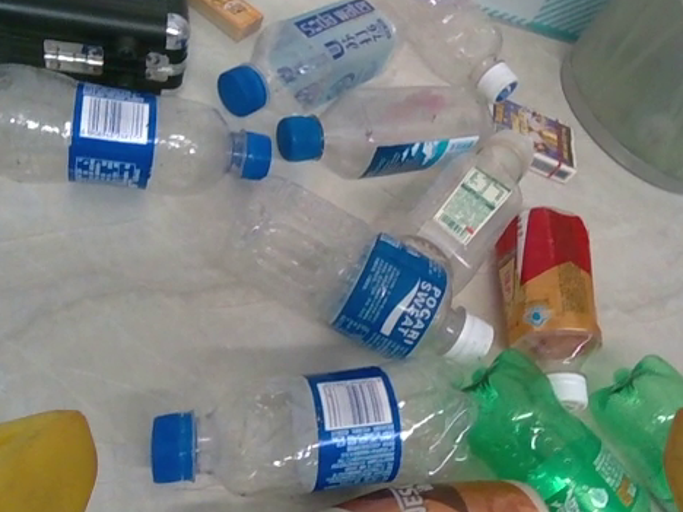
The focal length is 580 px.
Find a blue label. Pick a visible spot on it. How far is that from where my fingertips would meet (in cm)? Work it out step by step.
Where the fingertips would meet: pixel (379, 441), depth ≈ 9.3 cm
Blue label: pixel (355, 401), depth ≈ 27.2 cm
Forward = object depth − fingertip depth = 27.2 − 9.3 = 17.9 cm
Right of the fingertips ≈ -1.0 cm
Down from the fingertips ≈ 4.9 cm
Straight-line distance = √(forward² + right² + down²) = √(17.9² + (-1.0)² + 4.9²) = 18.6 cm
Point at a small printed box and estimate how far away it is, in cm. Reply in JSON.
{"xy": [552, 139], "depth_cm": 51.1}
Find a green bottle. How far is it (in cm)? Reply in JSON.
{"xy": [526, 435], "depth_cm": 30.6}
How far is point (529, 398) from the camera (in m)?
0.31
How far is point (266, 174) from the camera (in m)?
0.36
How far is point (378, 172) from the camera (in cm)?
40.9
